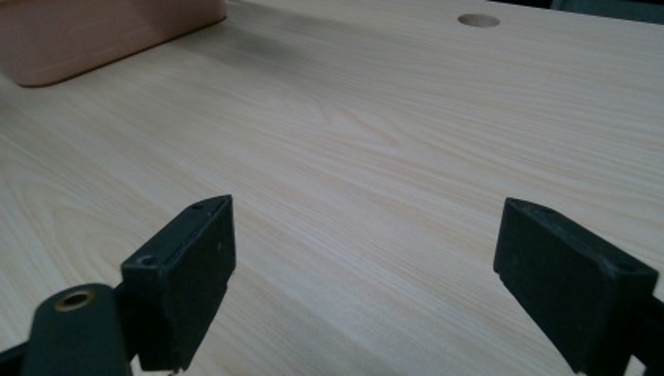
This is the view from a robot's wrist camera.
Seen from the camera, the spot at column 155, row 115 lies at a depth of 283 mm.
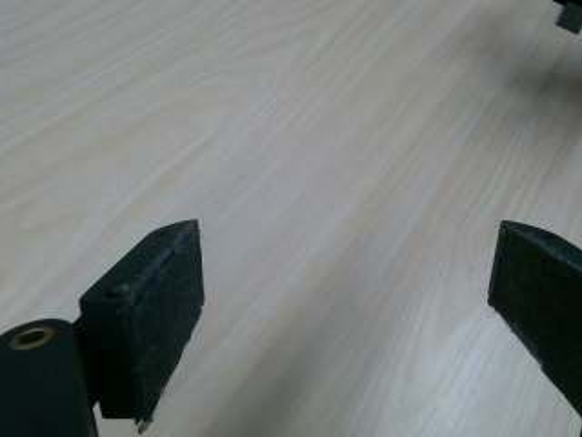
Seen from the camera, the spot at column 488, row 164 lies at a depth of 240 mm.
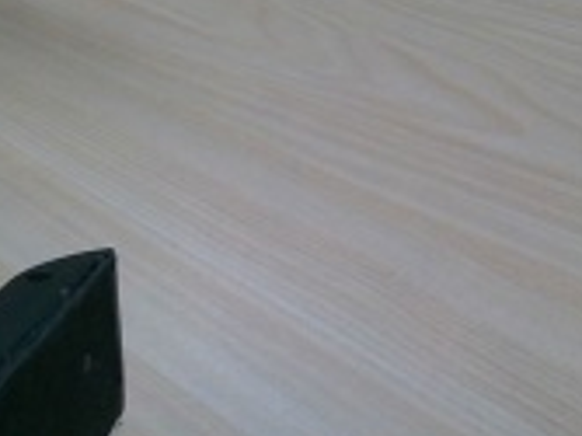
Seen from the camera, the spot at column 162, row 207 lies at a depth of 217 mm.
